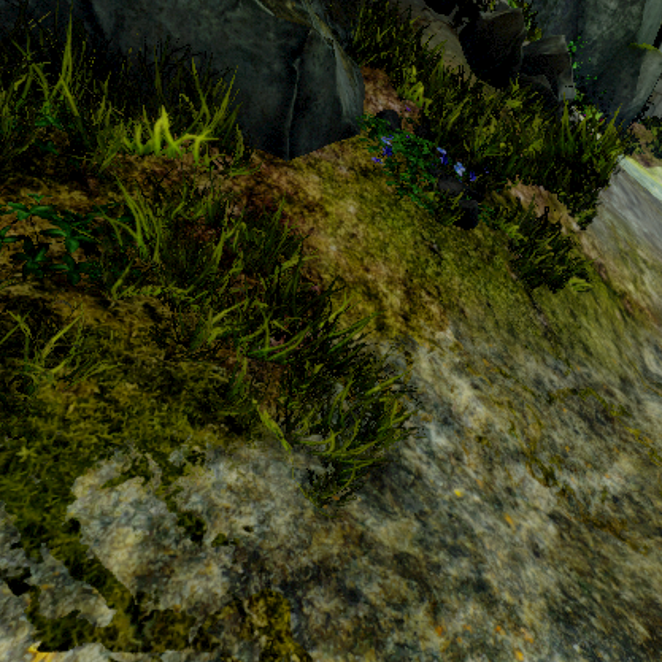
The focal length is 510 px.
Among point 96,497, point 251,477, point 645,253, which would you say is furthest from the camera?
point 645,253

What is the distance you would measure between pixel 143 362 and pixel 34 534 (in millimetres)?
677

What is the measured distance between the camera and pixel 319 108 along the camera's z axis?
11.5 feet

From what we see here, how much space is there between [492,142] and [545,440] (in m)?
2.42

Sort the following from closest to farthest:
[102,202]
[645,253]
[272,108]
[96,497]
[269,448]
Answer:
[96,497], [269,448], [102,202], [272,108], [645,253]

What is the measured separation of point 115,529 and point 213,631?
1.28 feet

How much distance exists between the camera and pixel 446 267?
3.58 metres

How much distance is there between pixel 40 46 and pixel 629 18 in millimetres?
15231

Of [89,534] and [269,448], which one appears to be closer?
[89,534]

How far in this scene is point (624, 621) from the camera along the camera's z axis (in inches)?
79.0

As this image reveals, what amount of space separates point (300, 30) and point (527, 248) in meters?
2.24

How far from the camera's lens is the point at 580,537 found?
2.44m

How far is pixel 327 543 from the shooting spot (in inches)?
65.8

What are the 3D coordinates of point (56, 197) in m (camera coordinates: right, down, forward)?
(-1.16, -0.56, 2.38)

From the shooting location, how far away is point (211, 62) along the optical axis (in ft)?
10.2

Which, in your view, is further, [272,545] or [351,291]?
[351,291]

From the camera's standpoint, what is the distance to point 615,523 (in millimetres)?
2674

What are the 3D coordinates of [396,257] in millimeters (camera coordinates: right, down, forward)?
(445, -469, 3323)

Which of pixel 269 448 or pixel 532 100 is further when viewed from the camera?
pixel 532 100

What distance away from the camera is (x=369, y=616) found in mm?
1520

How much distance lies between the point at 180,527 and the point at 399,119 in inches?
158

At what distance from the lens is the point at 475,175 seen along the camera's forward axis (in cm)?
453

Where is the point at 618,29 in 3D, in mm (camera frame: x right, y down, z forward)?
(7628, -7925, 13064)
